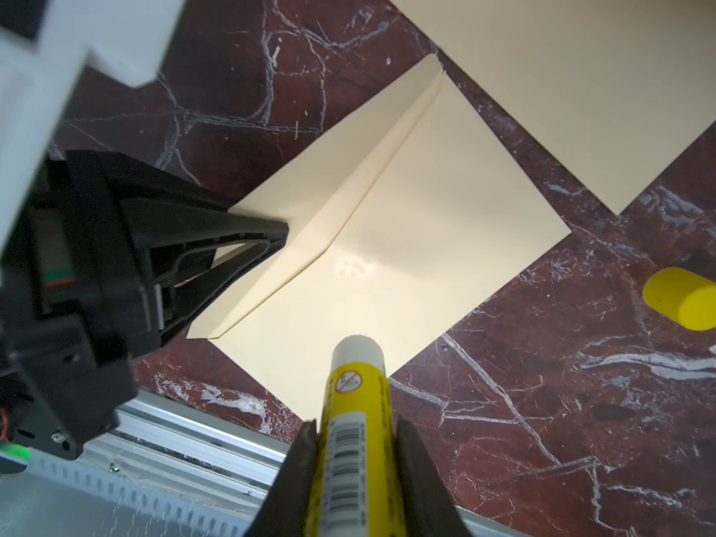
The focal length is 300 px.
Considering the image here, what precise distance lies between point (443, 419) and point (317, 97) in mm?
221

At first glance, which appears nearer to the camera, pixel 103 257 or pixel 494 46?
pixel 103 257

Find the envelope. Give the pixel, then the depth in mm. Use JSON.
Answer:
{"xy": [421, 242], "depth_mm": 183}

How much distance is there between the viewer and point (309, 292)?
0.201 meters

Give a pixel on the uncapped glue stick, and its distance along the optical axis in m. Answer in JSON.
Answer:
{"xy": [358, 395], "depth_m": 0.100}

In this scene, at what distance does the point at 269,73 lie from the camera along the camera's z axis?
0.523 ft

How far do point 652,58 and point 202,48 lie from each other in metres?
0.225

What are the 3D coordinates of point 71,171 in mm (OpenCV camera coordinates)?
(-100, -32, 103)

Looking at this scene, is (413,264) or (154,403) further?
(154,403)

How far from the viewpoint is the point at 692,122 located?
0.152 meters

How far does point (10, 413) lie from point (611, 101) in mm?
470

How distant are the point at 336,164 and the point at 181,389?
20.8cm

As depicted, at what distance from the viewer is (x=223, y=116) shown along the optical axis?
0.169 meters

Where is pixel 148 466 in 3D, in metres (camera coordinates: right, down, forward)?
(-0.187, 0.164, 0.269)

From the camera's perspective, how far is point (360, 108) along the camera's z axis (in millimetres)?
161

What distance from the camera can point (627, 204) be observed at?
6.55 inches

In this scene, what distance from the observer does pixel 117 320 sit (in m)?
0.088

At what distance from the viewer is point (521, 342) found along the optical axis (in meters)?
0.203

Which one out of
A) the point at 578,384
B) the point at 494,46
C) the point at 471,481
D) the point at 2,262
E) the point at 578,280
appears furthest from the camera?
the point at 471,481
